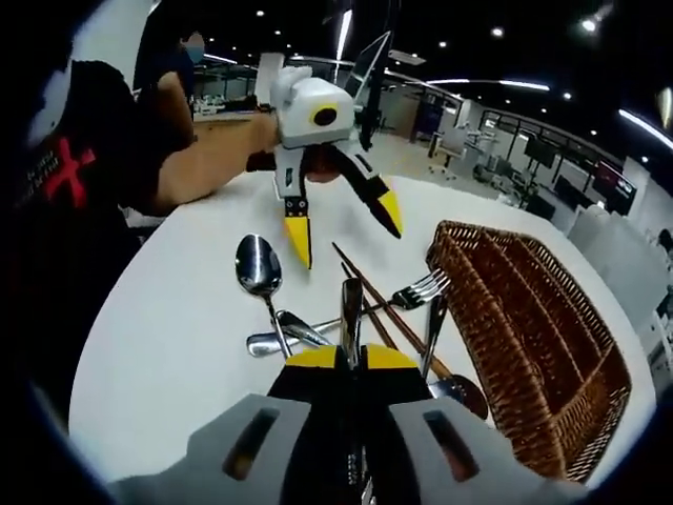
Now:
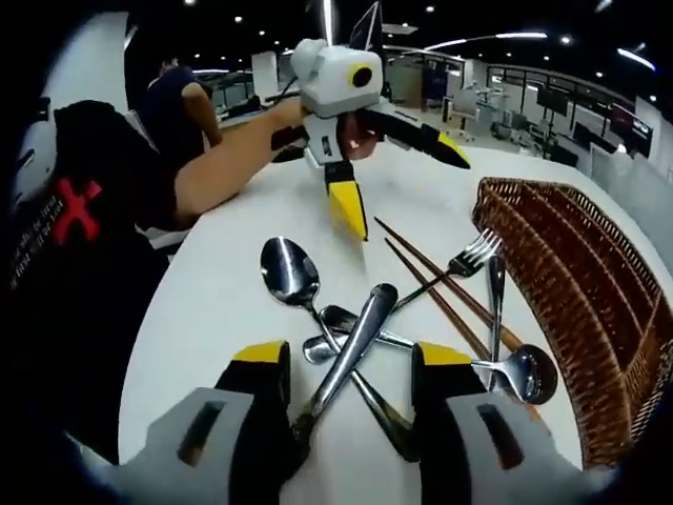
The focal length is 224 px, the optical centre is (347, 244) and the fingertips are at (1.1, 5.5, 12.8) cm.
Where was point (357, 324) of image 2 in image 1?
[304, 332]
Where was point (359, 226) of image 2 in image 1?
[304, 257]
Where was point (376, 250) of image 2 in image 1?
[327, 273]
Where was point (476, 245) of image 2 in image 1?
[423, 284]
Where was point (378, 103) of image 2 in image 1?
[347, 140]
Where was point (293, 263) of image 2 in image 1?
[262, 257]
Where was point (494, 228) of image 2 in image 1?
[444, 268]
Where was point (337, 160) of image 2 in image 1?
[295, 194]
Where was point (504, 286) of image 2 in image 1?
[442, 322]
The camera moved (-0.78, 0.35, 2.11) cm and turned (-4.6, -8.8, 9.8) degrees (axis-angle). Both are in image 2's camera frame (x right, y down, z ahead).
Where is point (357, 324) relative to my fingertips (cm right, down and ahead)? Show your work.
Match in image 1: (304, 332)
Lens distortion: too large to triangulate
Estimated depth ≈ 14.0 cm
Right of the camera ≈ 0.6 cm
Down from the camera ≈ 5.2 cm
From the fingertips = (right, down, depth) − fingertips = (0.6, 5.2, 14.0) − (1.1, 5.5, 12.8) = (-0.5, -0.3, 1.2) cm
If I closed now, would that point be between the fingertips? maybe
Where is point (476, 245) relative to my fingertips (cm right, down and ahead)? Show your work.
Match in image 1: (423, 284)
Lens distortion: too large to triangulate
Estimated depth ≈ 20.1 cm
Right of the camera ≈ 13.2 cm
Down from the camera ≈ 0.1 cm
From the fingertips = (right, down, depth) − fingertips = (13.2, 0.1, 20.1) − (1.1, 5.5, 12.8) = (12.1, -5.4, 7.3) cm
If I closed now, would that point be between the fingertips? no
